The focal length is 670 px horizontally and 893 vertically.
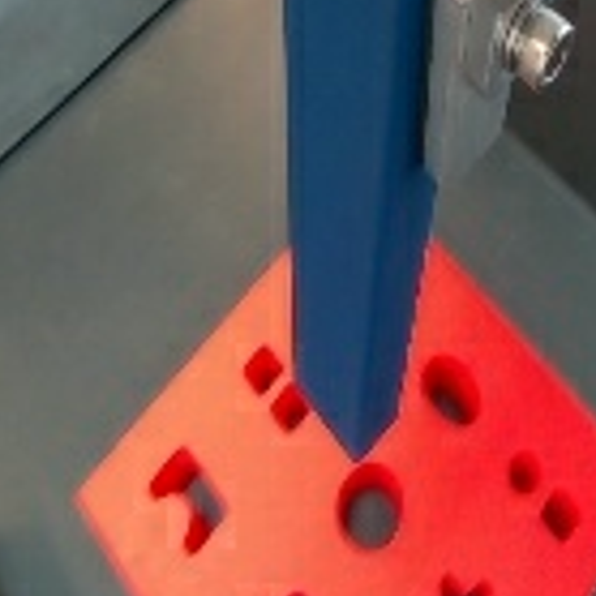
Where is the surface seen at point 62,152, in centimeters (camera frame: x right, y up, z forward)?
(-18.2, 8.6, 53.1)

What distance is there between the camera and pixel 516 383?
15.32 inches

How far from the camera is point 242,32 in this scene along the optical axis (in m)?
0.551

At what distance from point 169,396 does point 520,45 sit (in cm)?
33.3

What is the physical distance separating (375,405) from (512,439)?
201mm

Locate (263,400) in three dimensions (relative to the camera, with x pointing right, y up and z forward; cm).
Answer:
(-1.9, -4.4, 40.3)

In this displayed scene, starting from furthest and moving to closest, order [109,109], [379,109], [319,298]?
[109,109], [319,298], [379,109]

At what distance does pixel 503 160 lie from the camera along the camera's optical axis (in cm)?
49.0

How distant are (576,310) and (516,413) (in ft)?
0.335

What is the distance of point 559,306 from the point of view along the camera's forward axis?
452 millimetres

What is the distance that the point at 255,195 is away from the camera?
503 mm

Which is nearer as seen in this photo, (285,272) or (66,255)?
(285,272)

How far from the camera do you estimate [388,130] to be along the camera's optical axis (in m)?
0.133

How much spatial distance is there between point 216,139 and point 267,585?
25.9cm

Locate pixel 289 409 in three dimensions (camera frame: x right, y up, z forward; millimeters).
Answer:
(-4, -50, 419)

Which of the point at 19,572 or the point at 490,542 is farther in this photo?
the point at 19,572

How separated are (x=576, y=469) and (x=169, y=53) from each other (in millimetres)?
389

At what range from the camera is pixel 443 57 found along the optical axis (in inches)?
4.57

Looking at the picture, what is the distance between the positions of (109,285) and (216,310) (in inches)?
3.16

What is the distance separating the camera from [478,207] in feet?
1.579

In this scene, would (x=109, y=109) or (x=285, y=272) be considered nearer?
(x=285, y=272)

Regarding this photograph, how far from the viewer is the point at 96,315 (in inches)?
19.19

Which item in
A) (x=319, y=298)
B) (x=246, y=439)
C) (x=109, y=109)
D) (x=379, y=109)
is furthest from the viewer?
(x=109, y=109)
